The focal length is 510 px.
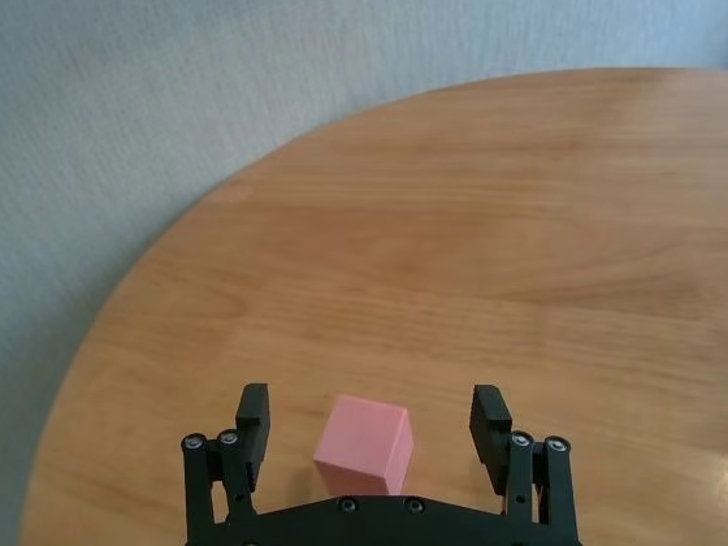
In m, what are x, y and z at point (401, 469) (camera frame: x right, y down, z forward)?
(0.015, 0.080, 0.209)

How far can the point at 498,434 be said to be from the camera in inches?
5.96

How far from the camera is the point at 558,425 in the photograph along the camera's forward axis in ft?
0.735

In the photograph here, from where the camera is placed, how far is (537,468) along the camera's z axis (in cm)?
14.1

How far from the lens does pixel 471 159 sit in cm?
39.7

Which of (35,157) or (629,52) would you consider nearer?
(35,157)

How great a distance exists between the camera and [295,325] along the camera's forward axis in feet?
0.967

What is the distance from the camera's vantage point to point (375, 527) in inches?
4.24

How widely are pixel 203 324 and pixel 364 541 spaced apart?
0.228 m

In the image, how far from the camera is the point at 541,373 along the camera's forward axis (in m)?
0.245

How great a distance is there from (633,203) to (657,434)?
164mm

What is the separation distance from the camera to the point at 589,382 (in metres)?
0.237

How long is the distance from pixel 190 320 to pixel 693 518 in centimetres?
26.6

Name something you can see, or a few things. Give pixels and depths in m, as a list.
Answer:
- pink block [365, 442]: 0.198 m

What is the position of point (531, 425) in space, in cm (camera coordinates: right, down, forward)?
(7.3, 6.7, 22.6)

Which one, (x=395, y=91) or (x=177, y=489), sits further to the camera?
(x=395, y=91)

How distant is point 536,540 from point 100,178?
37.3 centimetres

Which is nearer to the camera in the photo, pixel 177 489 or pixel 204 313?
pixel 177 489
